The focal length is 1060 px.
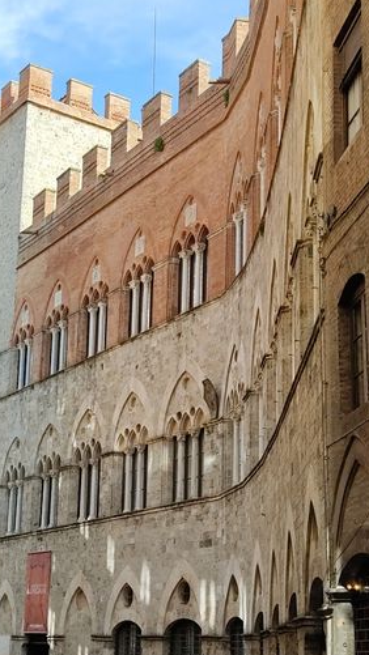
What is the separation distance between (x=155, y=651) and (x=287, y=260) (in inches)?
437

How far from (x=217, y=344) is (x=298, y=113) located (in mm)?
9018

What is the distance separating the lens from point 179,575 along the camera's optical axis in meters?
22.5

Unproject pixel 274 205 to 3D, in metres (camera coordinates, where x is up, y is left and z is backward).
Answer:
(2.02, -1.49, -17.82)

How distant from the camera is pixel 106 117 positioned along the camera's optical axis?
3672 centimetres

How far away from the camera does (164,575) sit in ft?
75.8

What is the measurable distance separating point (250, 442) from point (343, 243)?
9125 mm

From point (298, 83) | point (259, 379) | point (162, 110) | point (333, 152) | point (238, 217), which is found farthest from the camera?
point (162, 110)

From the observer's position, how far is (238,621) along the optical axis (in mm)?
20145

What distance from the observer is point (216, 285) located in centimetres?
2362

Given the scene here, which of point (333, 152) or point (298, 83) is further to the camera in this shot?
point (298, 83)

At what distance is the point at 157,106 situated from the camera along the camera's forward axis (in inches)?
1091

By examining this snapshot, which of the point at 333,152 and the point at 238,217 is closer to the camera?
the point at 333,152

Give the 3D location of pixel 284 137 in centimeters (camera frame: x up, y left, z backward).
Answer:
(291, -153, -1648)

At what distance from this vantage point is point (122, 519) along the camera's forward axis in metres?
25.1

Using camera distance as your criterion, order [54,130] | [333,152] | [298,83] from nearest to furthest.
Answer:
[333,152], [298,83], [54,130]

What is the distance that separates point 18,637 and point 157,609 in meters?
7.09

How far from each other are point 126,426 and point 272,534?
1053 cm

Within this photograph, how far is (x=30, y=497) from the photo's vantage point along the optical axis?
2962cm

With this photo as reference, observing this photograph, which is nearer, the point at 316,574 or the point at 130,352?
the point at 316,574

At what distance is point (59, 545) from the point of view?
27.6 metres

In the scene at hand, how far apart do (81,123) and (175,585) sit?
18.6 metres

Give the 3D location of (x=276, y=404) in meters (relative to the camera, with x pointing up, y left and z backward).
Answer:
(-1.24, -1.47, -16.94)
